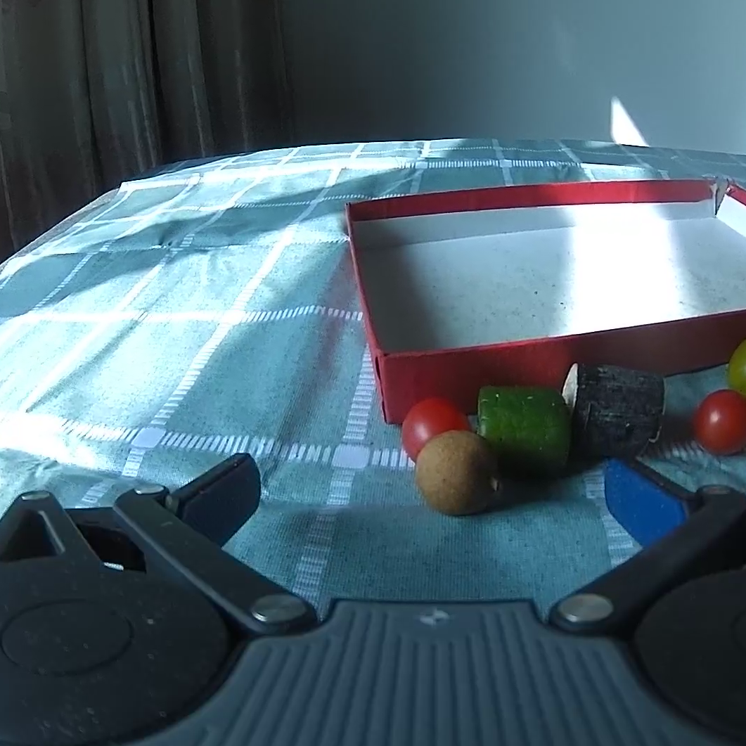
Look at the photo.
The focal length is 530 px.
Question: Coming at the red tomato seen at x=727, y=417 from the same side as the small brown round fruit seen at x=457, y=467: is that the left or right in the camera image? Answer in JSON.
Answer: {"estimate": "left"}

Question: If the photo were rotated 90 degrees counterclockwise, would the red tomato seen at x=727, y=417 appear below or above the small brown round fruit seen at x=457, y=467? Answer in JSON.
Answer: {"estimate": "above"}

